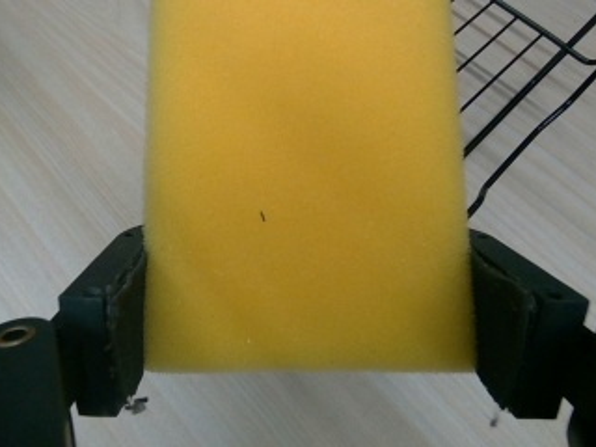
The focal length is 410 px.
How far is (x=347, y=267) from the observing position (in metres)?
0.08

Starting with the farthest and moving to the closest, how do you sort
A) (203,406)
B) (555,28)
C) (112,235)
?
(555,28) > (112,235) > (203,406)

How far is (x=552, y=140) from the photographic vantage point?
26.6cm

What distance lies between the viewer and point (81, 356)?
0.07m

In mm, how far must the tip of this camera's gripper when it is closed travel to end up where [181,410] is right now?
130

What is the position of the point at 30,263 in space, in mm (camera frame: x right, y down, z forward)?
(-150, 22, 214)

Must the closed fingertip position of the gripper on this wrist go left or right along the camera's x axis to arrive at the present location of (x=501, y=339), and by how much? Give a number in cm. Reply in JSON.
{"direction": "right", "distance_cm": 3.8}

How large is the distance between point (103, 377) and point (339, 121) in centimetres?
6.7

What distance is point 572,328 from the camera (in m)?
0.07

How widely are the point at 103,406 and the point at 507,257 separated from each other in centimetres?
8.2

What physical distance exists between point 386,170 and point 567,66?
0.28 meters

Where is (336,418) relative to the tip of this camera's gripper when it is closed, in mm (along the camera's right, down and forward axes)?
(19, 87, 87)

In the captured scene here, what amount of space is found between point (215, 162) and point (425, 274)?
0.162ft

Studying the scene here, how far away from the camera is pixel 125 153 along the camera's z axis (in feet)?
0.79

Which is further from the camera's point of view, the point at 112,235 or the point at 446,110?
the point at 112,235

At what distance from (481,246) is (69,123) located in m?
0.25

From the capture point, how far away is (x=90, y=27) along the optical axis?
0.28 m

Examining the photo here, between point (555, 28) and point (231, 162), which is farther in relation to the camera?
point (555, 28)

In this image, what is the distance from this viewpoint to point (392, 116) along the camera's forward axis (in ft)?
0.29

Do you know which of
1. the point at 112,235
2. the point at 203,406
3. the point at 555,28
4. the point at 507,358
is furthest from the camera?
the point at 555,28

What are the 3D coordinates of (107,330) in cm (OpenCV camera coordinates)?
(-3.2, 1.8, 6.5)

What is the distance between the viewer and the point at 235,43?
0.09 m

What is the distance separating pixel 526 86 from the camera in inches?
10.85

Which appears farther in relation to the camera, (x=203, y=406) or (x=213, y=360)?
(x=203, y=406)

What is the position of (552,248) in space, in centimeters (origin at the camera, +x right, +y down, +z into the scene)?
(14.3, 1.4, 24.0)

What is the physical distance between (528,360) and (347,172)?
0.05 m

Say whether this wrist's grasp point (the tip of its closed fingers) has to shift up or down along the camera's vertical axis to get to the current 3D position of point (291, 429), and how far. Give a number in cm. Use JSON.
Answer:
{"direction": "down", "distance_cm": 9.1}
